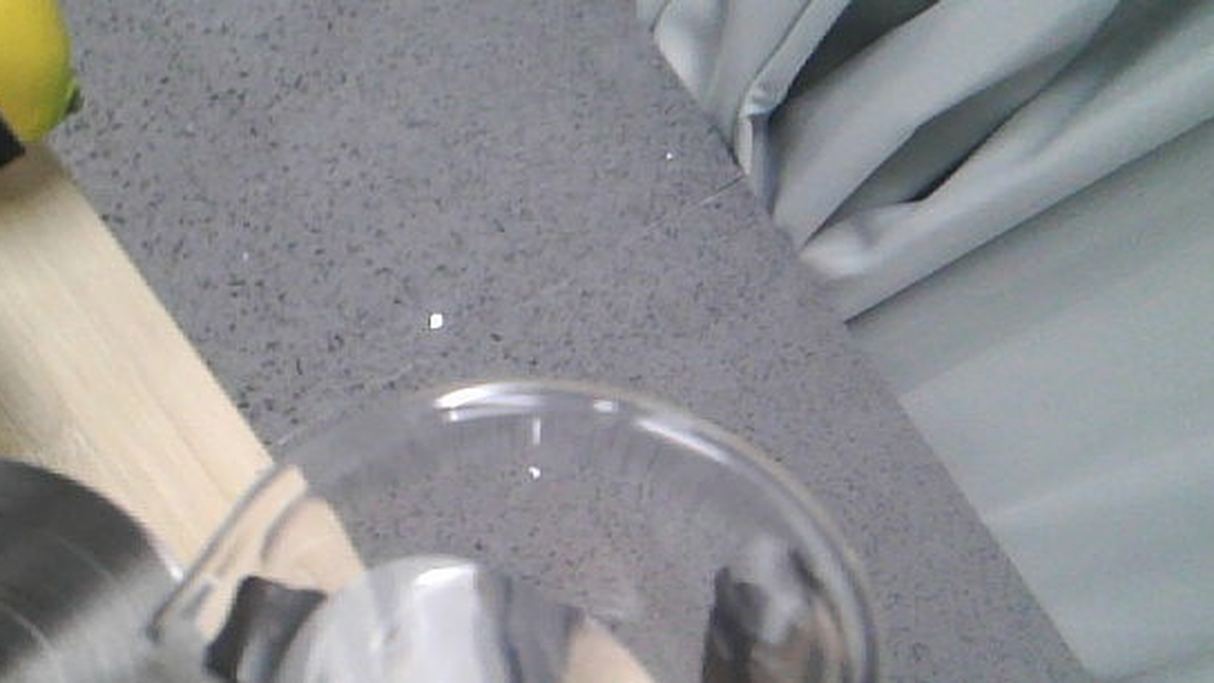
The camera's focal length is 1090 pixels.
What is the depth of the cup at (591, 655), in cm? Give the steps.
Physical size ≈ 6.4 cm
Edges: (159, 655), (878, 655)
Apparent size = 878 - 159 = 719 px
Distance from the camera = focal length * physical size / apparent size = 1090 * 6.4 / 719 = 9.7 cm
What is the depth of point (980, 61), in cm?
43.2
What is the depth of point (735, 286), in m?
0.478
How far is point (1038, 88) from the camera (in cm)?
45.3
